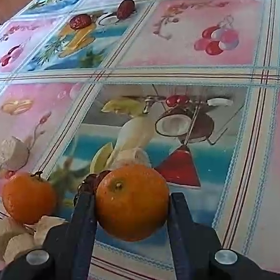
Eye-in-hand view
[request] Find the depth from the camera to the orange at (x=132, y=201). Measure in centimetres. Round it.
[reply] 11 cm.
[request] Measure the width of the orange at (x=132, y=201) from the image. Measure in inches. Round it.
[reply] Something like 1 in.
